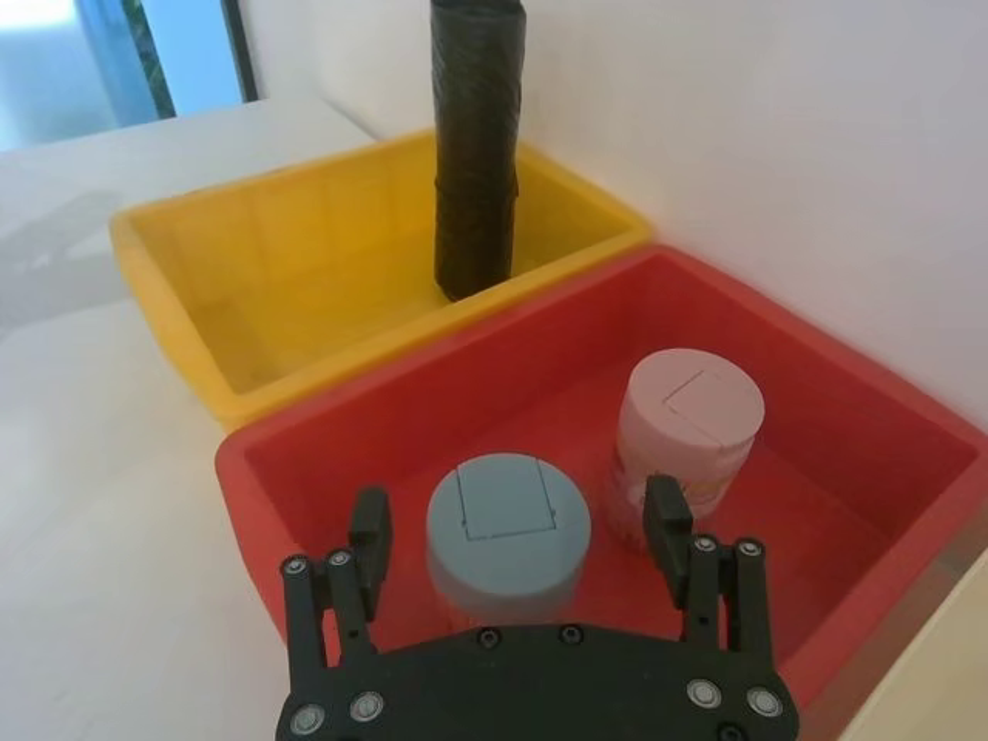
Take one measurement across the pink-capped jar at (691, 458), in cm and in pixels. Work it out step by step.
True span ≈ 4.4 cm
Endpoints: (620, 427), (733, 476)
Span in the image = √((733 − 620)² + (476 − 427)²) = 123 px
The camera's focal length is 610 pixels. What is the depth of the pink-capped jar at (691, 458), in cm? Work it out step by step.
Depth = focal length × true span / span in the image = 610 × 4.4 / 123 = 21.8 cm
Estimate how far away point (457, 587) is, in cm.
16.7
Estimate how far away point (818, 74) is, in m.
0.236
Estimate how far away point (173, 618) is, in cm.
23.7
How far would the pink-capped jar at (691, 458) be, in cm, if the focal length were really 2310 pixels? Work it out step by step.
Depth = focal length × true span / span in the image = 2310 × 4.4 / 123 = 82.6 cm
